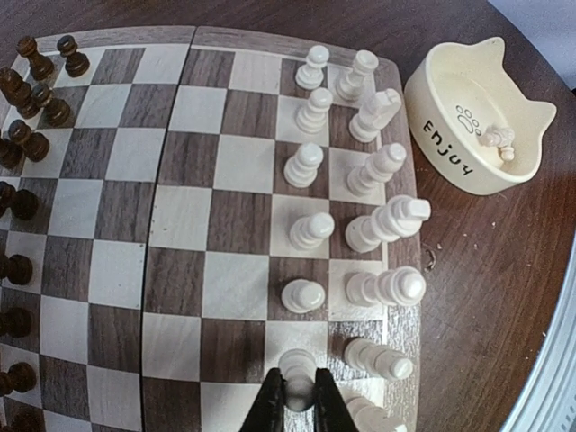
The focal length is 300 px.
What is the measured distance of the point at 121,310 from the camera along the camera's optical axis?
0.396 ft

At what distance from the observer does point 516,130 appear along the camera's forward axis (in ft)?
0.71

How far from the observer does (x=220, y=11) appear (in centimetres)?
20.3

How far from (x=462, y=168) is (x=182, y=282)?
18.9cm

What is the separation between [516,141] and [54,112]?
341 mm

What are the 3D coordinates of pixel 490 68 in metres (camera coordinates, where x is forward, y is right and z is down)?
(0.210, 0.175, -0.140)

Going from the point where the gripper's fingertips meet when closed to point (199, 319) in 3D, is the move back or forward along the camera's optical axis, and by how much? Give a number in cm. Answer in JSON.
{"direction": "forward", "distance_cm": 3.5}

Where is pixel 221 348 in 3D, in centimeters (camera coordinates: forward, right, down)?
(12.7, -3.4, 5.6)

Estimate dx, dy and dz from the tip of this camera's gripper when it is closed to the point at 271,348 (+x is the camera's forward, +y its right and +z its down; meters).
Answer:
(0.039, -0.013, 0.004)

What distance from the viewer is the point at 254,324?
13.3cm

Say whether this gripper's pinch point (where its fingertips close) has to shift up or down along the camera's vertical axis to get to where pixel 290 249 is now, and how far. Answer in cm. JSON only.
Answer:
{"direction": "up", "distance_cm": 4.1}

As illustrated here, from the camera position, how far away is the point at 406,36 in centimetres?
24.1

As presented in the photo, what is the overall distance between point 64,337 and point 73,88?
142mm

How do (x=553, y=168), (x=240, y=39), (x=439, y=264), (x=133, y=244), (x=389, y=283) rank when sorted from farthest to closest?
(x=553, y=168) > (x=439, y=264) > (x=240, y=39) > (x=133, y=244) > (x=389, y=283)

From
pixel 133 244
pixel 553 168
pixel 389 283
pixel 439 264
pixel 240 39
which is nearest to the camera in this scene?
pixel 389 283

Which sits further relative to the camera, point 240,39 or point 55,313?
point 240,39

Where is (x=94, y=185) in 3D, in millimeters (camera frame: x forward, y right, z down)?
(130, -103, -20)

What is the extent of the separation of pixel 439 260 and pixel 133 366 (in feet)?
0.63

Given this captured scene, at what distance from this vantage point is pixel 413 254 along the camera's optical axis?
159 millimetres

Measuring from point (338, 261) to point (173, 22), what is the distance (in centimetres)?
21.9

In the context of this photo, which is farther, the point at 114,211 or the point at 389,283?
the point at 114,211

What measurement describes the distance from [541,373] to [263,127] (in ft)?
1.01

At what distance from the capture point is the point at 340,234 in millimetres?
153

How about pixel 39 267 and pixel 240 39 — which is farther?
pixel 240 39

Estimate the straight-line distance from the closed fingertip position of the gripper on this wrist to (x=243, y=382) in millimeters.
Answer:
46

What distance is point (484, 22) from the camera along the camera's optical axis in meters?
0.30

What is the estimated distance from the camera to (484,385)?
176mm
